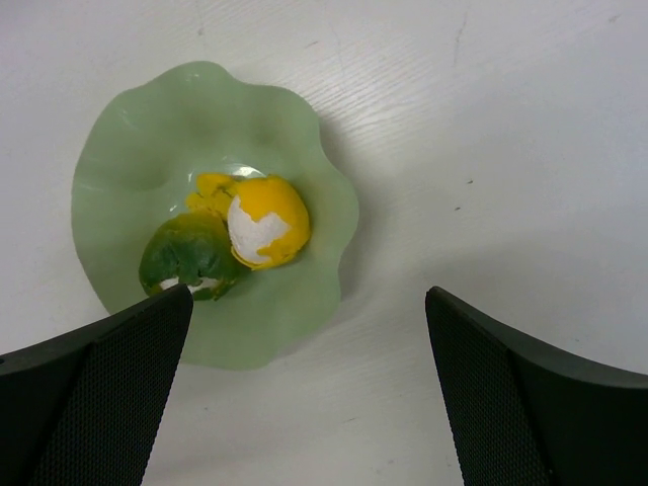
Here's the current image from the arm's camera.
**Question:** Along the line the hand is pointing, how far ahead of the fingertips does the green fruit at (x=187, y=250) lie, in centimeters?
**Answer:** 10.7 cm ahead.

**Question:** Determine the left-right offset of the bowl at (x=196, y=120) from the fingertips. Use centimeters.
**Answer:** My estimate is 9.3 cm to the left.

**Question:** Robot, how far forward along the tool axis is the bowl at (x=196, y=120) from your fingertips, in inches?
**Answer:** Close to 7.4 in.

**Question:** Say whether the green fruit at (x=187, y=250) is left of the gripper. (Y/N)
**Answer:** Y

